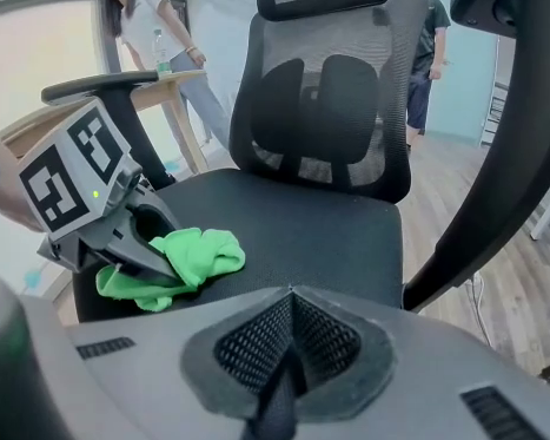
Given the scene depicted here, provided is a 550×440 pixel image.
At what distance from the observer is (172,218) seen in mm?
214

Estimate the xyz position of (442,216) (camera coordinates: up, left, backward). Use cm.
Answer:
(-0.6, -100.8, -80.8)

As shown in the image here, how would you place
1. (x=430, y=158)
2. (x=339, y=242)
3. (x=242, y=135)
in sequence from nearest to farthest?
(x=339, y=242) → (x=242, y=135) → (x=430, y=158)

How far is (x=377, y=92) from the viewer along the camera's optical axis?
252 millimetres

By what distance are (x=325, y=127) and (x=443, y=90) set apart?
2638 millimetres

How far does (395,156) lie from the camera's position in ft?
0.882

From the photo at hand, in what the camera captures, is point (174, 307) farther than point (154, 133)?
No

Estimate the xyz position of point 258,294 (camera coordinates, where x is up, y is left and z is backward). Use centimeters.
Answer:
(-4.3, 1.0, -10.1)

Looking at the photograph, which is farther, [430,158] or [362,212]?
[430,158]

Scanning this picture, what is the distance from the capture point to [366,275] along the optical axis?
0.163 meters

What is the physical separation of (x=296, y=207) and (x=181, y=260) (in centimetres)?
19.4

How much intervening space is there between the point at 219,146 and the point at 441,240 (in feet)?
7.118

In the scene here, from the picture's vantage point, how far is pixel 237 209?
30.7cm

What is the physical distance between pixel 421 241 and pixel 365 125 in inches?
30.70

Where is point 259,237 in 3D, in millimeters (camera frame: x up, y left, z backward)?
(-24, 21, -244)

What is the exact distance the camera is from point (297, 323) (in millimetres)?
103

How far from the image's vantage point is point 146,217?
187 mm

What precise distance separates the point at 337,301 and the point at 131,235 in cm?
17.8

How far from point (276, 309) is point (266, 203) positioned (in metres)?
0.236

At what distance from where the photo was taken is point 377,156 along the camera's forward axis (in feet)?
0.977

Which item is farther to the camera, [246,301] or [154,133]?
[154,133]

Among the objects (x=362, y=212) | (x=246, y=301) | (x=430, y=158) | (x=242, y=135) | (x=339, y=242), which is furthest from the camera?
(x=430, y=158)

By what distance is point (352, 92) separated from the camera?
28.2 centimetres
